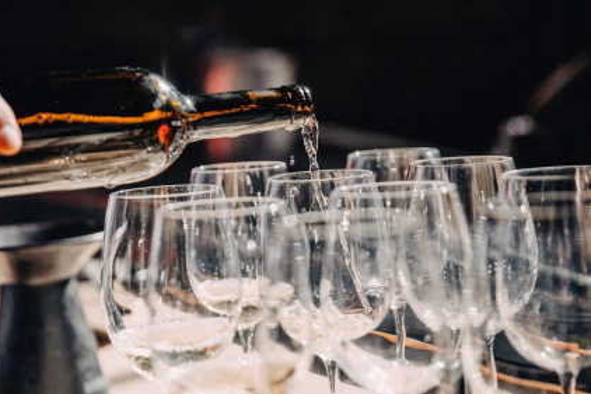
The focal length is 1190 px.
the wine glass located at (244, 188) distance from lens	80cm
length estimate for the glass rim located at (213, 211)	7cm
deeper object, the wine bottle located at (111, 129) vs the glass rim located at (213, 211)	the wine bottle
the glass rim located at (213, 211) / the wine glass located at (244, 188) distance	18cm
